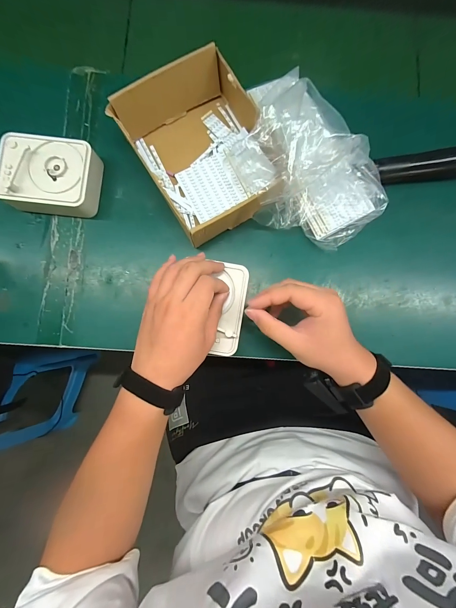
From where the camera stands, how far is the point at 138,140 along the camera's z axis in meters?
0.41

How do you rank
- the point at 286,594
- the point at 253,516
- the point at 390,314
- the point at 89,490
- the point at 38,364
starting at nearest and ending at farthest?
the point at 286,594, the point at 89,490, the point at 253,516, the point at 390,314, the point at 38,364

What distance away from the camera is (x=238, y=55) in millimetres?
458

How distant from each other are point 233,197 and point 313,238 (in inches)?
5.41

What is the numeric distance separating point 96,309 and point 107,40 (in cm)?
48.0

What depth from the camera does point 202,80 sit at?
37.9 cm

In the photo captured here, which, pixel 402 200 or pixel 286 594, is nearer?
pixel 286 594

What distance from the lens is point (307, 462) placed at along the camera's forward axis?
36.4cm

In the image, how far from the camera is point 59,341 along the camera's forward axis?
387 mm

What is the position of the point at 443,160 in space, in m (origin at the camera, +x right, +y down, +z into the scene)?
(0.321, -0.214, 0.388)

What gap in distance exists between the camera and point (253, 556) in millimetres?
237

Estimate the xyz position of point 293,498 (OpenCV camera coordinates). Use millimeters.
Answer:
(78, 233, 312)

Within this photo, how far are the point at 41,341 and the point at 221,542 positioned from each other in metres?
0.37

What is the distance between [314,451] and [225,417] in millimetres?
170

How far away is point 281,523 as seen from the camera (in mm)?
264

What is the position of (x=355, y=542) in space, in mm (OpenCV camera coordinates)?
(114, 213, 233)

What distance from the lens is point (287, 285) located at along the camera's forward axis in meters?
0.30

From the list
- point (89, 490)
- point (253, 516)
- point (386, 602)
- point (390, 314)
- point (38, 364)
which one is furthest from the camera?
point (38, 364)

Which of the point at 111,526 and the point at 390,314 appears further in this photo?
the point at 390,314

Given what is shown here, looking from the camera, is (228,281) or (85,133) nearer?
(228,281)

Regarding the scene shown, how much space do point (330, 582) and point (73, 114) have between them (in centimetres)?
65.4

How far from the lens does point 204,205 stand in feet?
1.32

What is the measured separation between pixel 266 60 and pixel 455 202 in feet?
1.31
